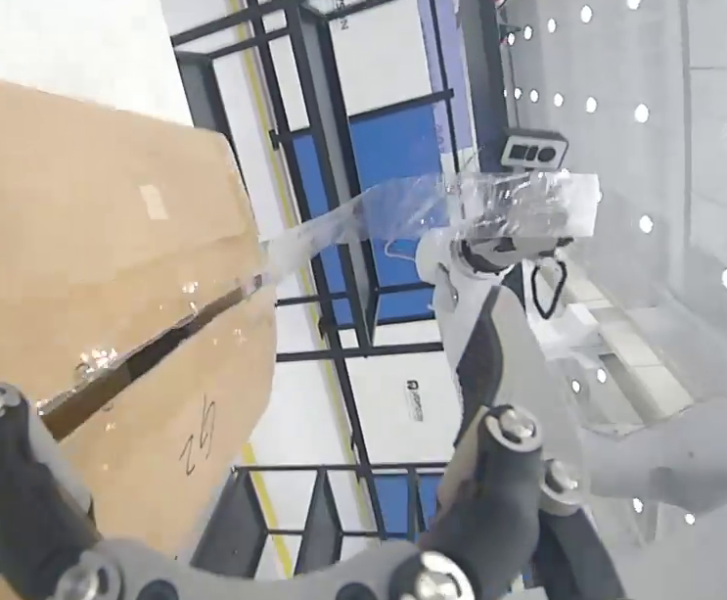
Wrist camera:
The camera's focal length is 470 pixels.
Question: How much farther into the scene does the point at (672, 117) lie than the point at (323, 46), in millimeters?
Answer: 3559 mm.

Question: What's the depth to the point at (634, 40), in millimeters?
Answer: 4459 mm.

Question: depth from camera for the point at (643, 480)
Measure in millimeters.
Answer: 600 mm.

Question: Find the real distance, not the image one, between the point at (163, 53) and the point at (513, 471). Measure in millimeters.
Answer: 697 mm.

